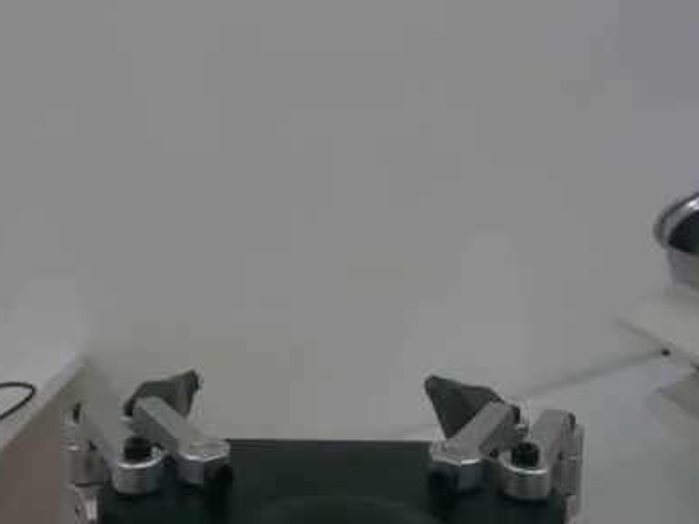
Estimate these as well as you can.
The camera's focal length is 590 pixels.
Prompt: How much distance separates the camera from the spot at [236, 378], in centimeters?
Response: 64.4 cm from the camera.

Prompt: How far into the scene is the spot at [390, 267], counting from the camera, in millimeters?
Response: Close to 632 mm.

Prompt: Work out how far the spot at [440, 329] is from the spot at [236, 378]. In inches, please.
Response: The distance is about 8.9 in.

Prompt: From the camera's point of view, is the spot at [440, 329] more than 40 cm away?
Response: Yes.

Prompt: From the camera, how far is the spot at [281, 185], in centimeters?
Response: Around 61.5 cm.

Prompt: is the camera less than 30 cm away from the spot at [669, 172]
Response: No.

